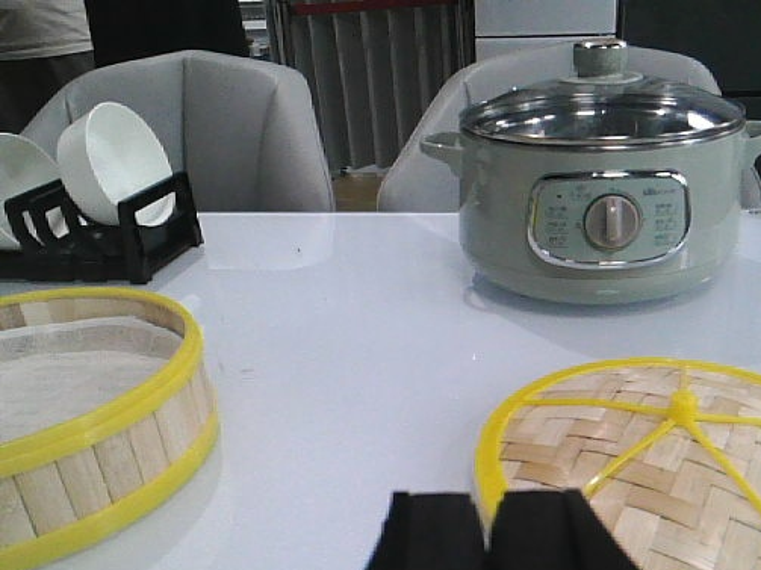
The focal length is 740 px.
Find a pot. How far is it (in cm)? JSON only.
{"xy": [599, 174], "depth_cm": 53.9}
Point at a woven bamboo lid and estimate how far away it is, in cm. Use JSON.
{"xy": [745, 492], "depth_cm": 34.9}
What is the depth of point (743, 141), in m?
0.591
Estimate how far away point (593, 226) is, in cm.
54.6
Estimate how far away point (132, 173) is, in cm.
73.8
